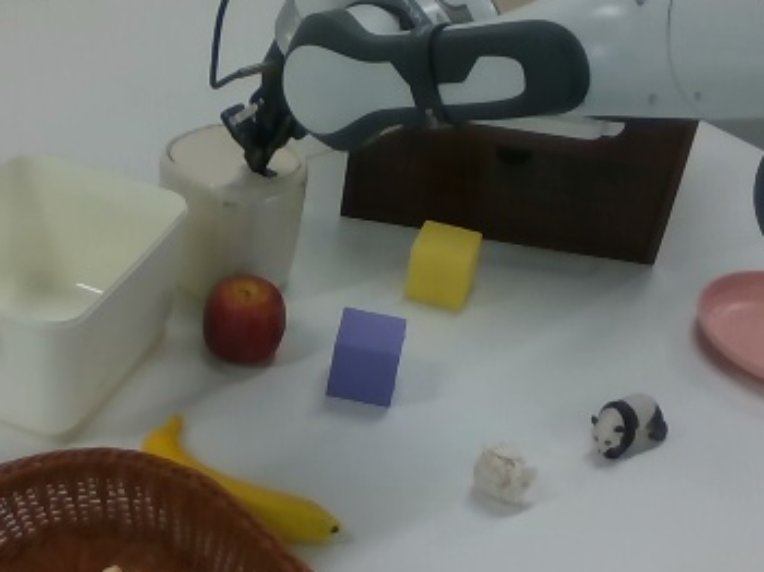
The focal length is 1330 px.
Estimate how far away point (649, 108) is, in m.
0.810
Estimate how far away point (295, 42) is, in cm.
94.9
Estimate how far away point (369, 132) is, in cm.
93.5
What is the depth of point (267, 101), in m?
1.147
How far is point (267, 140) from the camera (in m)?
1.206
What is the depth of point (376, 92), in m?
0.905
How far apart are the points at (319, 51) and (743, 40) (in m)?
0.299
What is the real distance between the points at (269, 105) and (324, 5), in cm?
13.8
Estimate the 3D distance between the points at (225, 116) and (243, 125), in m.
0.018
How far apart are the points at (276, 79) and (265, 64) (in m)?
0.022
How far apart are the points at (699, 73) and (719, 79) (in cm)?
1.2
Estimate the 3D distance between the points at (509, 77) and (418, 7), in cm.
15.5
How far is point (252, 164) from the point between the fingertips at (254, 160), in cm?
1.5
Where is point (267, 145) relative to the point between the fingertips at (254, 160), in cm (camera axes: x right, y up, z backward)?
1.2, 0.9, 5.0
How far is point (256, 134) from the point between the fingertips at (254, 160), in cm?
5.5
